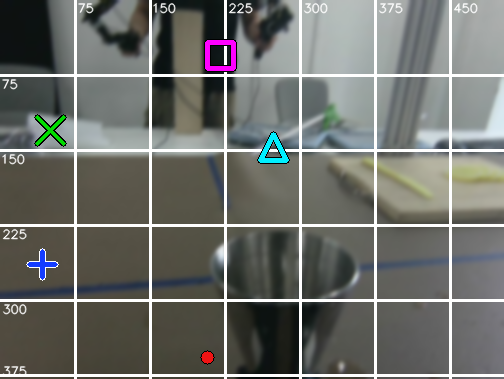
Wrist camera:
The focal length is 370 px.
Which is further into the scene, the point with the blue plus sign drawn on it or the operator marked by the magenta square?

operator marked by the magenta square

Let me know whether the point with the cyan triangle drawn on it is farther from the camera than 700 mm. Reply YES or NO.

YES

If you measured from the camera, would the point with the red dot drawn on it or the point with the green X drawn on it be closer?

point with the red dot drawn on it

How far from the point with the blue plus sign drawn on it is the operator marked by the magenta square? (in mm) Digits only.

1344

